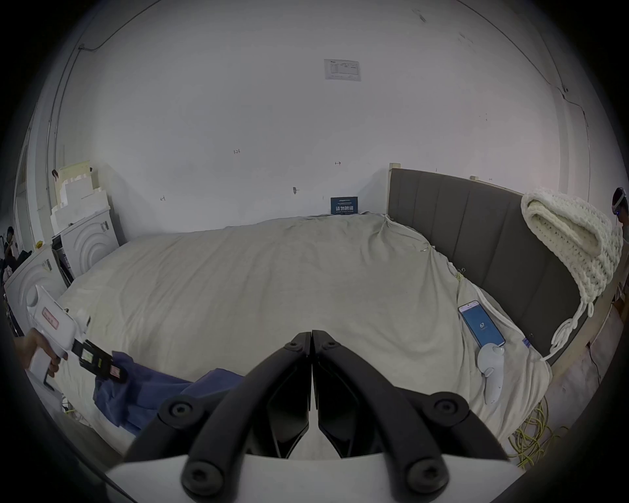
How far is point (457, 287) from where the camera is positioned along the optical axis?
0.42m

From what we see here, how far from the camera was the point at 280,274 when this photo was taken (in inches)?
22.60

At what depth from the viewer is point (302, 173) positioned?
106.1 cm

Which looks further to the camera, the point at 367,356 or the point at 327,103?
the point at 327,103

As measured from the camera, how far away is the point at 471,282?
40.0 cm

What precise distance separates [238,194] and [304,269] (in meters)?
0.78

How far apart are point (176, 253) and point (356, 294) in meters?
0.84

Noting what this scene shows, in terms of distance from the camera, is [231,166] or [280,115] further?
[231,166]

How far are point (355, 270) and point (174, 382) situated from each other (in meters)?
0.56

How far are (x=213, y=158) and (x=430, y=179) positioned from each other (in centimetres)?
119.4

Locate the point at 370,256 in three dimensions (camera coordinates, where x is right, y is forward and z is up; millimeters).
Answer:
(192, 628, -17)

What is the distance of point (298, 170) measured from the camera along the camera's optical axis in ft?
3.45

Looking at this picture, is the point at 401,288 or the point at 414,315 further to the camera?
the point at 401,288

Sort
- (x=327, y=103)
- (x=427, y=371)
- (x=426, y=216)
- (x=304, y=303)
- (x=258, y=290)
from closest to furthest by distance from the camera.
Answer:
(x=427, y=371)
(x=304, y=303)
(x=258, y=290)
(x=426, y=216)
(x=327, y=103)

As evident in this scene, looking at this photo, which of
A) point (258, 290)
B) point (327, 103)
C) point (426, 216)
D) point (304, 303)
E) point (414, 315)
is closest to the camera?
point (414, 315)

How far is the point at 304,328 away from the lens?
1.277 ft

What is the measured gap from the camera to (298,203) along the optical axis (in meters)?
1.14

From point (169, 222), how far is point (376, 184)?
149.8cm

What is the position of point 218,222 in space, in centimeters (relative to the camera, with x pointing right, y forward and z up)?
(-65.5, 114.4, 19.8)

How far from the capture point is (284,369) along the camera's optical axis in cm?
6.6

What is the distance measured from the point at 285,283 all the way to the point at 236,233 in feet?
1.83

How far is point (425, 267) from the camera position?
532 mm

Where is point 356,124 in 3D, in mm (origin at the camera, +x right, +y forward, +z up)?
(251, 941, 775)
